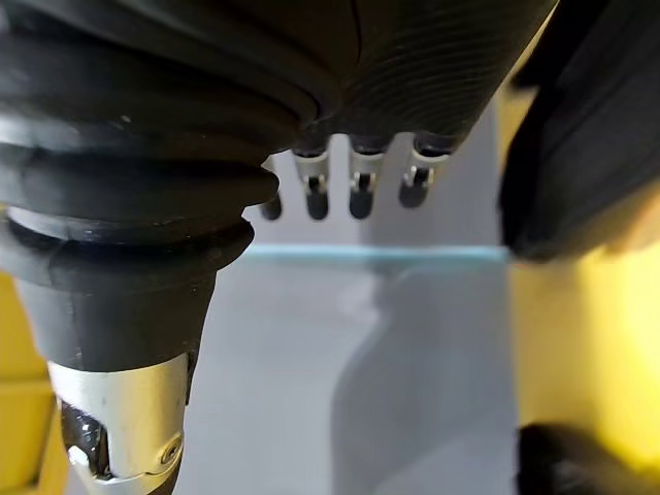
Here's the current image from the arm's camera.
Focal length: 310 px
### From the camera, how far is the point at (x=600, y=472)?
Somewhere near 154 millimeters.

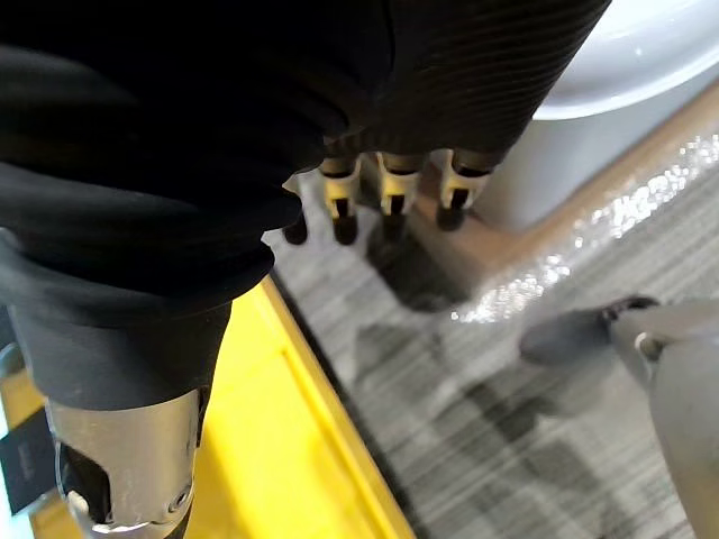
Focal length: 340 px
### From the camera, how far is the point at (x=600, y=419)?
Somewhere near 482 millimeters.

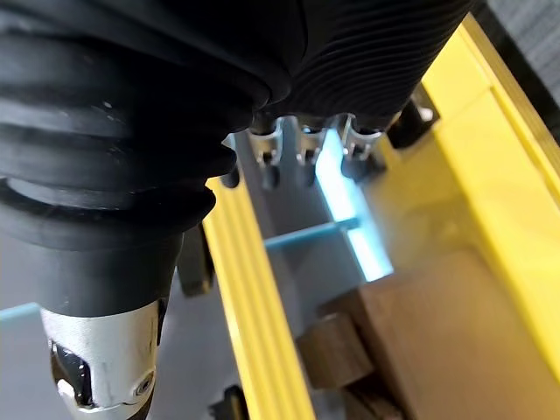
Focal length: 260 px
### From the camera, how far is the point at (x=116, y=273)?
Somewhere near 62 millimeters.

